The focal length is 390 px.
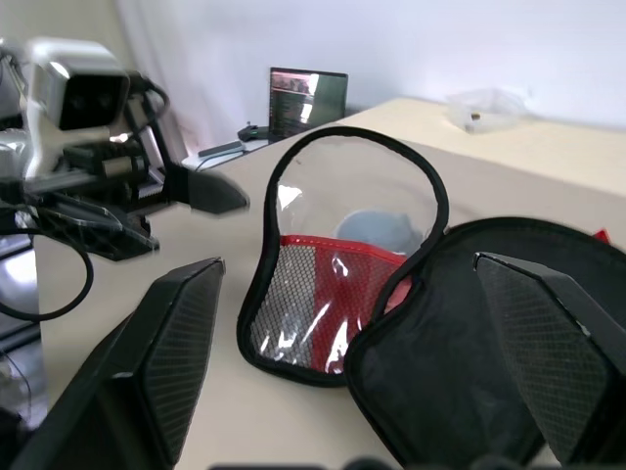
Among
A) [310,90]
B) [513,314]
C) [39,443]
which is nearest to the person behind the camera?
[39,443]

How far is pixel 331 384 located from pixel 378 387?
0.04 metres

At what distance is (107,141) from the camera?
23.5 cm

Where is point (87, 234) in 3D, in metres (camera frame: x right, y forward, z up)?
(-0.124, 0.214, 0.001)

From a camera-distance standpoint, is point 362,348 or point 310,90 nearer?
point 362,348

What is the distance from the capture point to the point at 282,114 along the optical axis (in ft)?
3.78

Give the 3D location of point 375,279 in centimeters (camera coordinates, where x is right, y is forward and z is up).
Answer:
(5.8, 32.3, -3.7)

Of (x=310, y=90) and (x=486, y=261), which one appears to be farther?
(x=310, y=90)

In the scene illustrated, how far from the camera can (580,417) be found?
6.5 centimetres

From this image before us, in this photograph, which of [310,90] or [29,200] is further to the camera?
[310,90]

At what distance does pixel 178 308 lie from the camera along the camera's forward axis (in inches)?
2.85

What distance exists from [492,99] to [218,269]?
0.83m

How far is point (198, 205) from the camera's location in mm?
264

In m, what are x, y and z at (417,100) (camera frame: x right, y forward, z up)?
(0.264, 0.908, 0.323)

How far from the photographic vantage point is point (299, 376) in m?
0.30

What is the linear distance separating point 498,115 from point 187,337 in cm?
82.2

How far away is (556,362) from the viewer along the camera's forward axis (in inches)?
2.79

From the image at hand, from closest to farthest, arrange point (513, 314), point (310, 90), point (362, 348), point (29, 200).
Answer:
point (513, 314)
point (29, 200)
point (362, 348)
point (310, 90)

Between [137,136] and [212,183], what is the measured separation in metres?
0.06

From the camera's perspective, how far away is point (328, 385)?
29.1 cm

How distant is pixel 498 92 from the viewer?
2.530ft

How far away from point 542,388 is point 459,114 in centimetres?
79.9

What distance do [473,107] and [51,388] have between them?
824 mm
